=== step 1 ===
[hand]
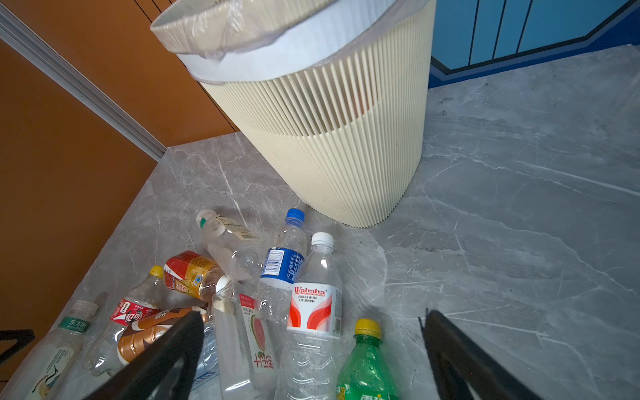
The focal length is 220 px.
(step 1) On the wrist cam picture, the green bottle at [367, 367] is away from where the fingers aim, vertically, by 16.2 cm down.
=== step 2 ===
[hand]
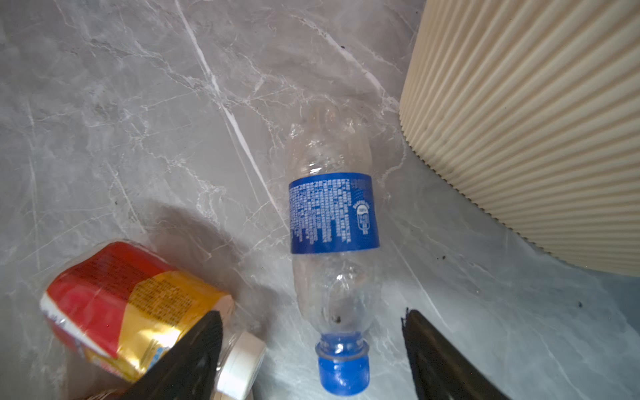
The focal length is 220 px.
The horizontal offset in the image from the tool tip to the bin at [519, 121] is 8.6 cm right.
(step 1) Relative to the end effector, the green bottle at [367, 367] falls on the right.
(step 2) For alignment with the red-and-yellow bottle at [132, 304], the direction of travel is left.
